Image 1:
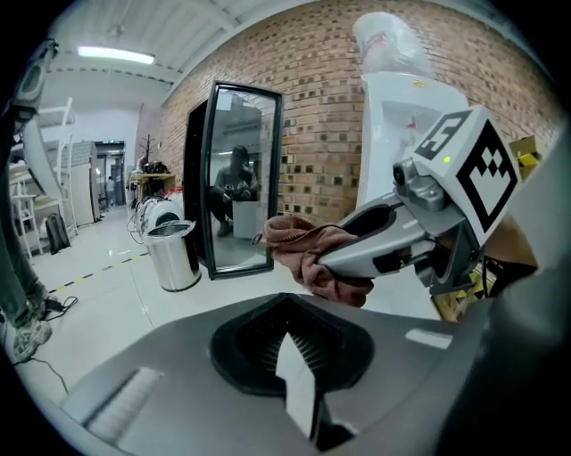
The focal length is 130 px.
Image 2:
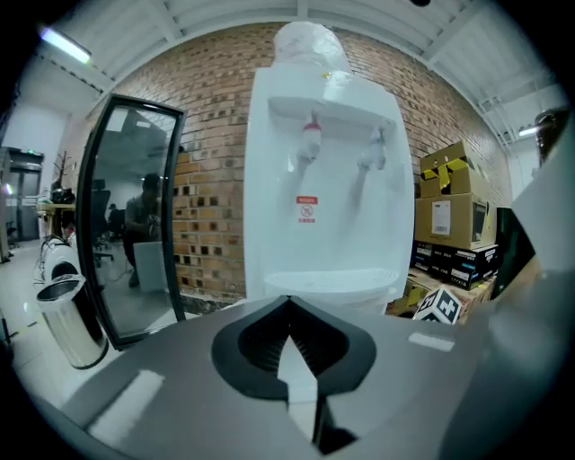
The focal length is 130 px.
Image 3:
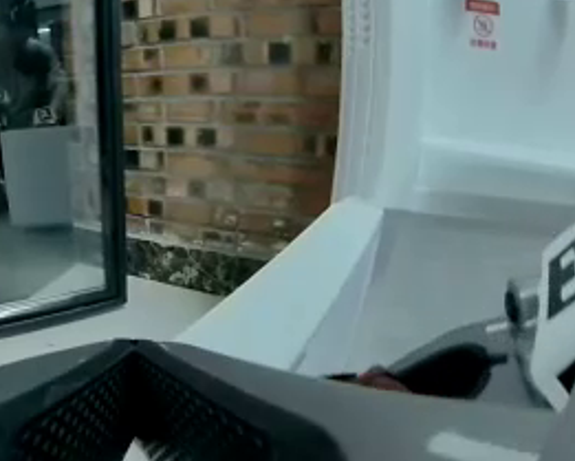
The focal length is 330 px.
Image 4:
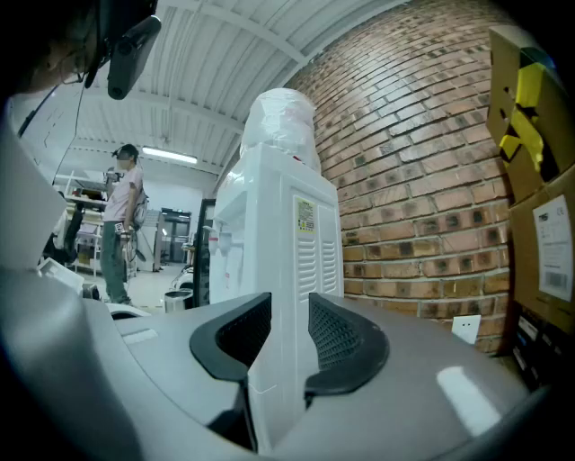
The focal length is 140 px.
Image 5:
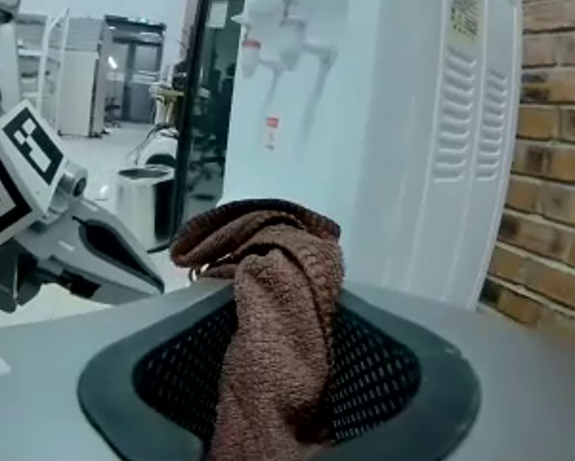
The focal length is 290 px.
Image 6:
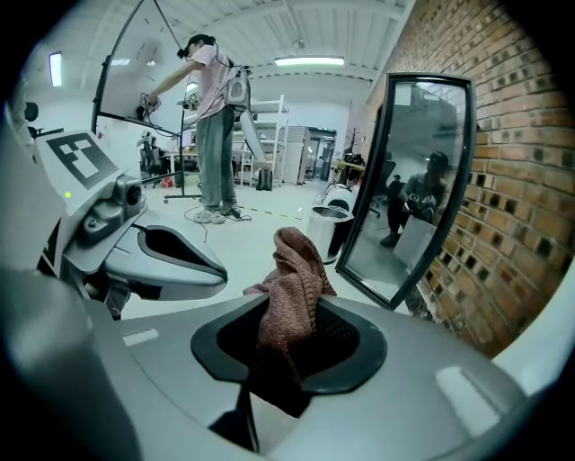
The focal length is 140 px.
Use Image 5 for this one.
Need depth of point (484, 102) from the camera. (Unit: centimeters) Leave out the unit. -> 24.1
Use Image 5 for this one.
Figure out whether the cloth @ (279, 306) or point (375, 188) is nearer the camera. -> cloth @ (279, 306)
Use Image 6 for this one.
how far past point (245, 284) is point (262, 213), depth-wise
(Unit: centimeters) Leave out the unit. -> 86.7
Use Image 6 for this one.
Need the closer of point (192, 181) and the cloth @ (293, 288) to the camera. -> cloth @ (293, 288)
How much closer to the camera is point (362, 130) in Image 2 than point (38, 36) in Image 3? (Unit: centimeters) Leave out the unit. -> 18.6
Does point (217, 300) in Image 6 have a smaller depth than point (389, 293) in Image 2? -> No
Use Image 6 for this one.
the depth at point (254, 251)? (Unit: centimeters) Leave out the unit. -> 86.0
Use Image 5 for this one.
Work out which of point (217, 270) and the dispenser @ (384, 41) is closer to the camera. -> point (217, 270)
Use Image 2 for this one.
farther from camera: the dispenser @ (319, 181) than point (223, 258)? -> No
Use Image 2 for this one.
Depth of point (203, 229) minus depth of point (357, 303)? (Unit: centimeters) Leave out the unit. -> 40.8
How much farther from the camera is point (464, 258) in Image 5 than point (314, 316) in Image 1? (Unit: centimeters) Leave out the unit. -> 24.0
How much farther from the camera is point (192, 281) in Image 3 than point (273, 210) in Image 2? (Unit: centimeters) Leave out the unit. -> 62.6
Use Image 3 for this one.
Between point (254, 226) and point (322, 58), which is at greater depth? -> point (254, 226)
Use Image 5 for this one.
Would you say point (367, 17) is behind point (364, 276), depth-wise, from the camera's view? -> No
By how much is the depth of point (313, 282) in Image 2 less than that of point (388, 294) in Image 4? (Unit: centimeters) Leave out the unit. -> 16.5
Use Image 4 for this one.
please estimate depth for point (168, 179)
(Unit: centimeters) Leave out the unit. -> 281.9
